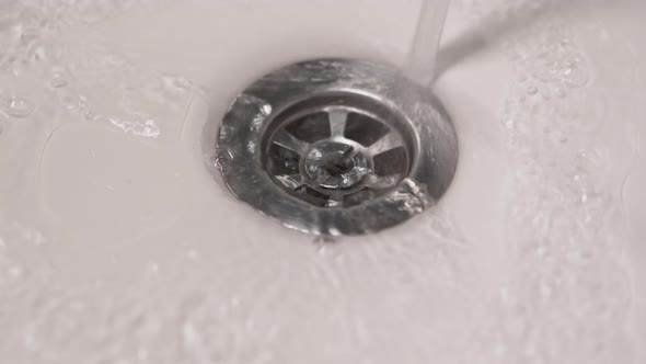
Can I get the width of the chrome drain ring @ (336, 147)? 6.5 centimetres
